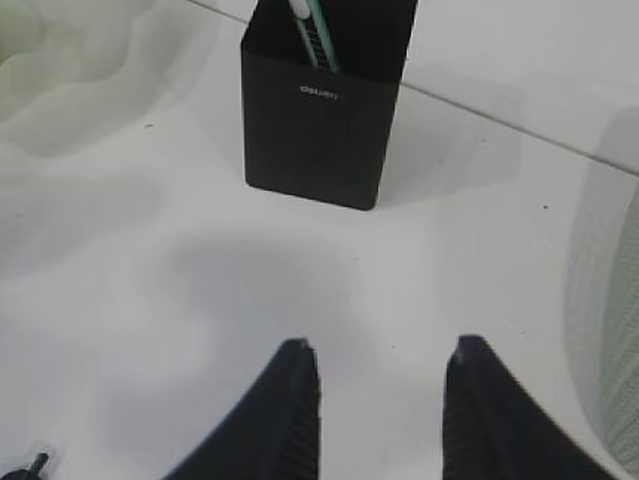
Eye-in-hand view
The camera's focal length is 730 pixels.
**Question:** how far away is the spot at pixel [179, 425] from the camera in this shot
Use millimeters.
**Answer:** 339 millimeters.

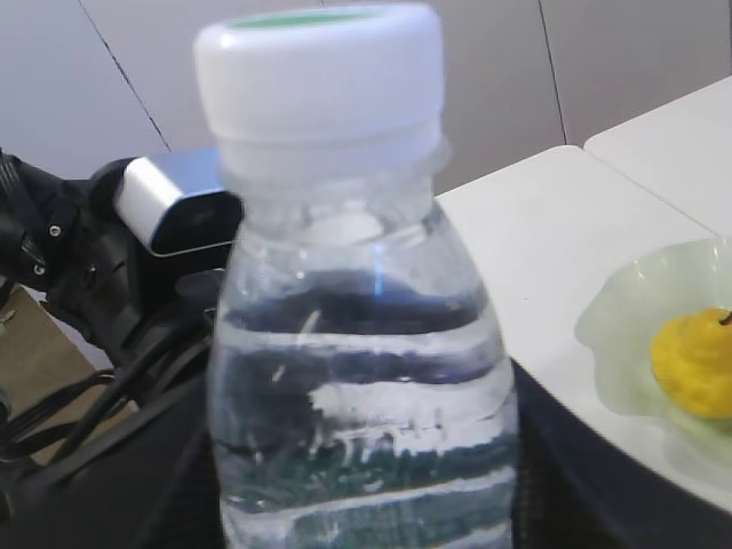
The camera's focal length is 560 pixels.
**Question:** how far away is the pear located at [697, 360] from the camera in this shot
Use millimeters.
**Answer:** 376 millimeters.

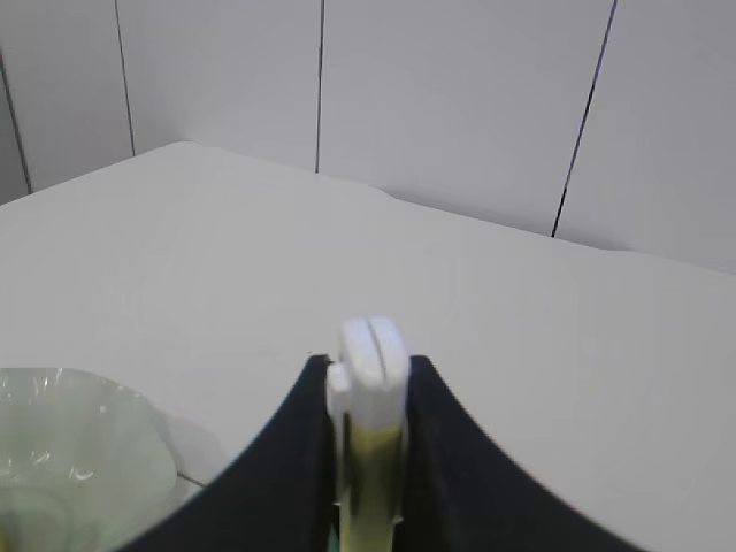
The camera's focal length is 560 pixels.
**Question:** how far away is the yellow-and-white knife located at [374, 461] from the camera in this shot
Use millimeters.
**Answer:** 98 millimeters.

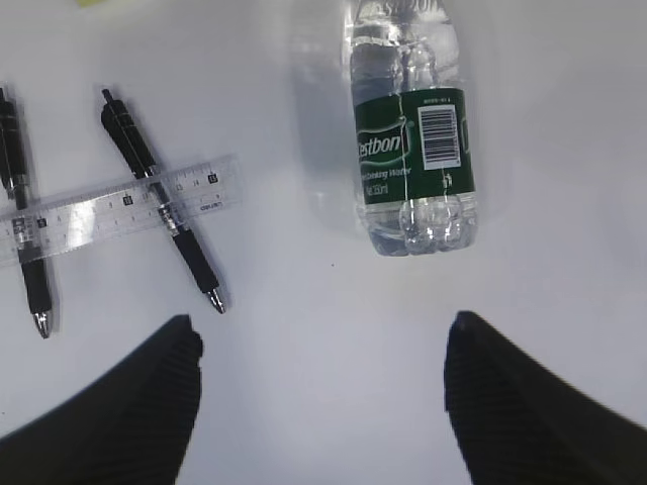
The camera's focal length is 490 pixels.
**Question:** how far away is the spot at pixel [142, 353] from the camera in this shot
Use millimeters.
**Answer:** 96 millimeters.

